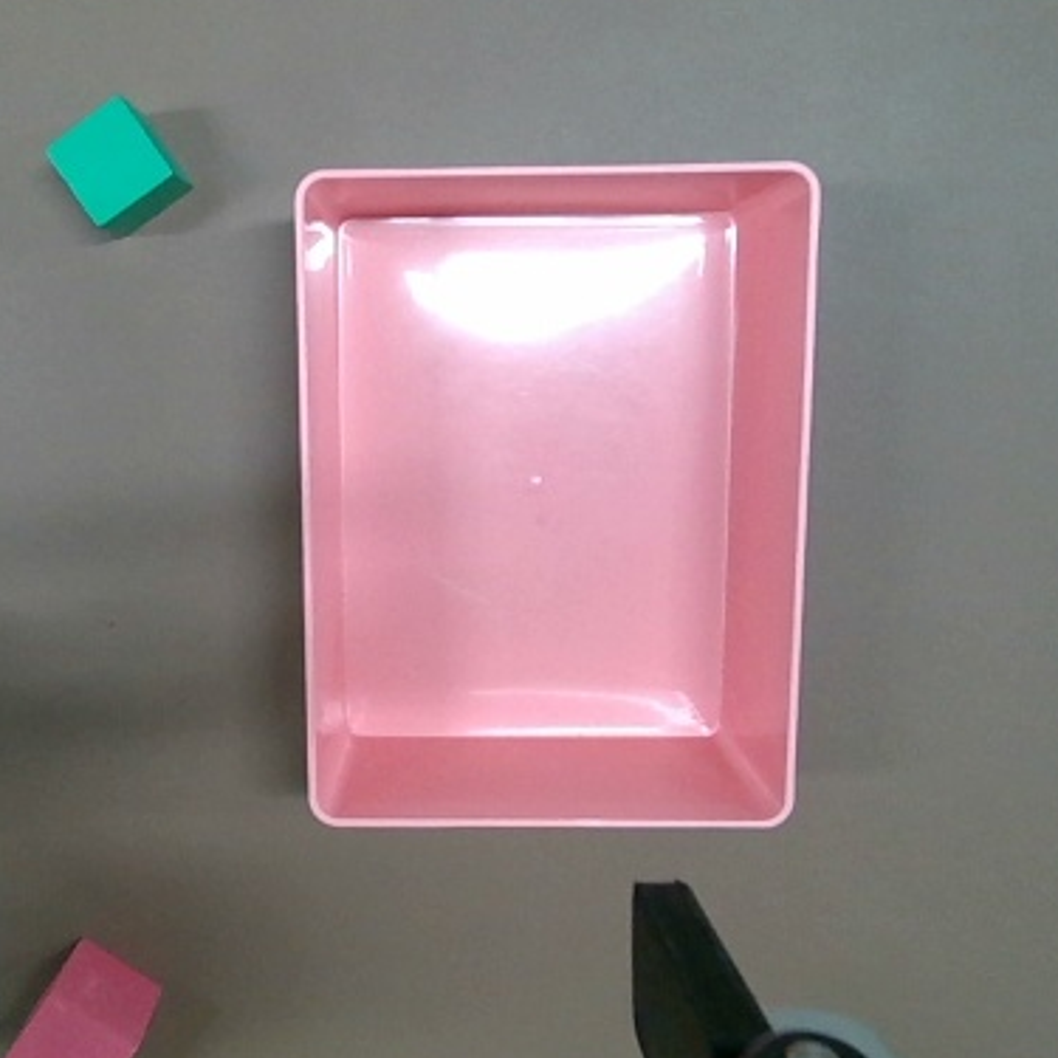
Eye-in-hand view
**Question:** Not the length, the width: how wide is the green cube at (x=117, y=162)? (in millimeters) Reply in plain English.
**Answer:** Side to side, the width of the green cube at (x=117, y=162) is about 54 mm.

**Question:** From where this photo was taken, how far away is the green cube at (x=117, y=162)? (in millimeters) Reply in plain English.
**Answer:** The green cube at (x=117, y=162) lies at roughly 562 mm from the camera.

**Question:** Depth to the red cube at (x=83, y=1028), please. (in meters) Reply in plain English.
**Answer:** From where the picture was taken, the red cube at (x=83, y=1028) is about 0.628 m away.

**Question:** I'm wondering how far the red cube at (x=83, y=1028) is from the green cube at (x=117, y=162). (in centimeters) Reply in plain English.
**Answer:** The distance of the green cube at (x=117, y=162) from the red cube at (x=83, y=1028) is about 48.6 cm.

